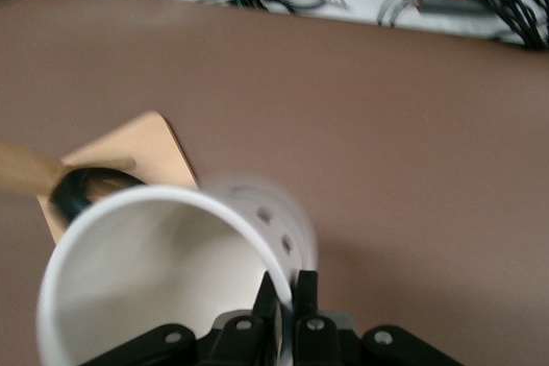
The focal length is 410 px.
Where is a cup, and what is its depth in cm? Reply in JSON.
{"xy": [155, 255], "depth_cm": 19.5}
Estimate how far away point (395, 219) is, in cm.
43.1
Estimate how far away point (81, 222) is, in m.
0.142
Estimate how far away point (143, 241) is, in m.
0.185
